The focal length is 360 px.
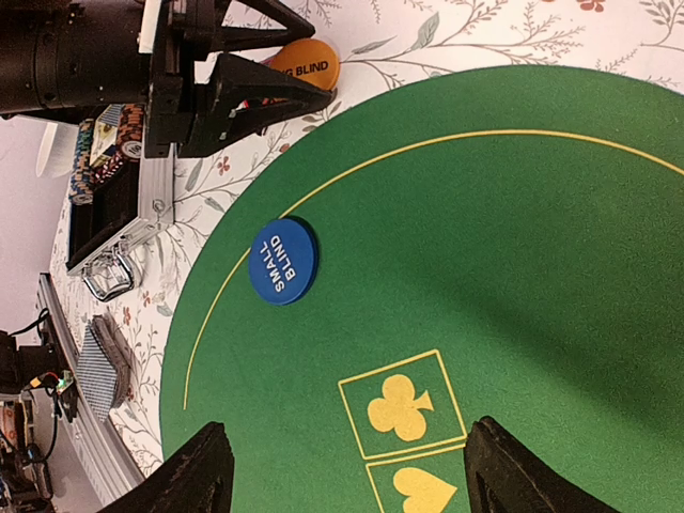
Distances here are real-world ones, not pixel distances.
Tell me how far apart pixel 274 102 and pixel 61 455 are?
691mm

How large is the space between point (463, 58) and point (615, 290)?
13.0 cm

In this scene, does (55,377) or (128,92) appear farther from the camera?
(55,377)

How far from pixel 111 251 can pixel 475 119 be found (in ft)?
1.02

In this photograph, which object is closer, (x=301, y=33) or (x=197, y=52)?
(x=197, y=52)

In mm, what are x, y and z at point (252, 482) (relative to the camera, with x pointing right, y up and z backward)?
(-59, -148, -200)

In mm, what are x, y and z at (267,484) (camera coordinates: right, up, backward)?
(-47, -143, -193)

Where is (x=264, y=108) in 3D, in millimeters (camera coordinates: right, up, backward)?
(-44, 81, -189)

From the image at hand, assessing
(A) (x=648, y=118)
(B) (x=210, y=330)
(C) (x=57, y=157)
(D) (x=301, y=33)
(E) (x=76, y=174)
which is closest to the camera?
(A) (x=648, y=118)

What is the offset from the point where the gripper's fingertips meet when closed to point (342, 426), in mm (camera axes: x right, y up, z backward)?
(-2, -35, -78)

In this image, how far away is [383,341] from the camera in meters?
0.17

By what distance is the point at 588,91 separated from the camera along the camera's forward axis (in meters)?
0.13

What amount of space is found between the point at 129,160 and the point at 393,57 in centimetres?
26.0

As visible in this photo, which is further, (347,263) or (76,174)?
(76,174)

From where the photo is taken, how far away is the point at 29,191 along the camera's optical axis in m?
0.47

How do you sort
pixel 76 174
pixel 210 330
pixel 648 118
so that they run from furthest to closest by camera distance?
1. pixel 76 174
2. pixel 210 330
3. pixel 648 118

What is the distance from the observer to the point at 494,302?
0.464 ft

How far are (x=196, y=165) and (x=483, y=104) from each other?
0.21 m

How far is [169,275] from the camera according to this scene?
26.8 centimetres

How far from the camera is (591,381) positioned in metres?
0.12

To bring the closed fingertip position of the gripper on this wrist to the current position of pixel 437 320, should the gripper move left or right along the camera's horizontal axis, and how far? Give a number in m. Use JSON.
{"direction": "right", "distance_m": 0.040}

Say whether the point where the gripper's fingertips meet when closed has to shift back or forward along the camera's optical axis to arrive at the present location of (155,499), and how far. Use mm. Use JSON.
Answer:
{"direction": "back", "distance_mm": 39}

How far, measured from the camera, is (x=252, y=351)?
20.8 cm

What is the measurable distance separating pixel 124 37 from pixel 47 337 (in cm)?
55.8

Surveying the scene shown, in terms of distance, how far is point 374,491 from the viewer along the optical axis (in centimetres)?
15.7

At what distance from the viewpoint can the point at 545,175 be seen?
0.14m

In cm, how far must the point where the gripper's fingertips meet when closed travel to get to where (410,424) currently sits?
7.1
